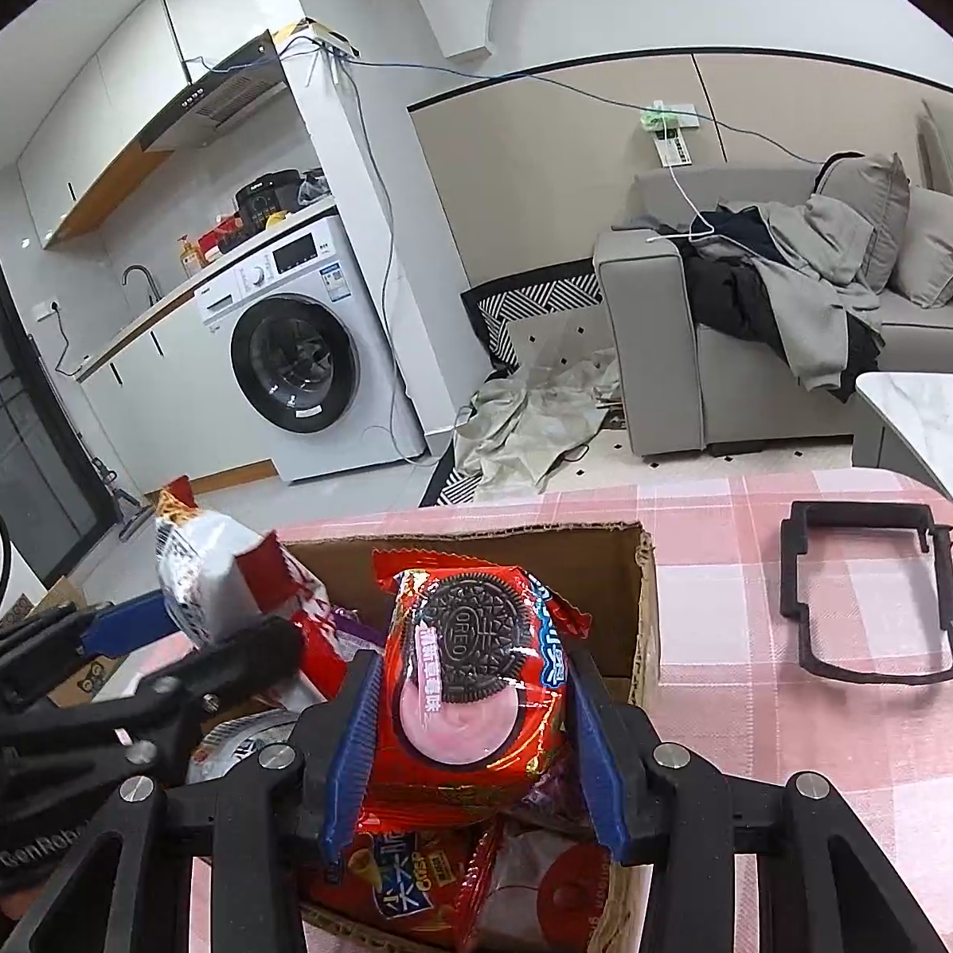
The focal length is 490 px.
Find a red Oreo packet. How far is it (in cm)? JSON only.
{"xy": [473, 660], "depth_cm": 10.4}
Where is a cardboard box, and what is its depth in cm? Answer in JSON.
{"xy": [601, 566], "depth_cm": 21.0}
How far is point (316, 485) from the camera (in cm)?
204.8
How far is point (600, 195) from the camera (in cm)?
168.9
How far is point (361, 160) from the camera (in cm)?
126.9
